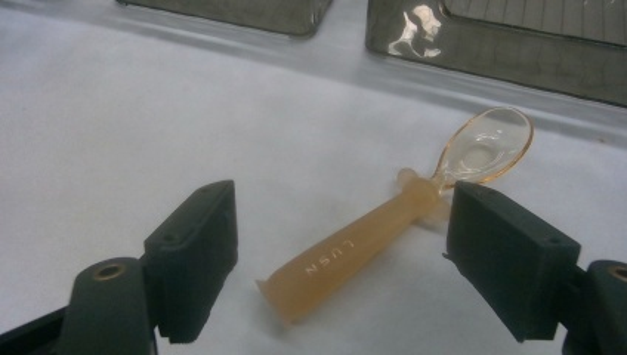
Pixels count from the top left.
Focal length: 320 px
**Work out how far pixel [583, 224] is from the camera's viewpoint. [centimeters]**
13.2

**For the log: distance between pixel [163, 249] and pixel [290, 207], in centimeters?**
8.2

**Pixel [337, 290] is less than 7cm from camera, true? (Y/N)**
N

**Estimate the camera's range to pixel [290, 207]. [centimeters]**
14.3

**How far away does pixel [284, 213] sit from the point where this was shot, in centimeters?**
14.2

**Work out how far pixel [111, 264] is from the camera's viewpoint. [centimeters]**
6.4

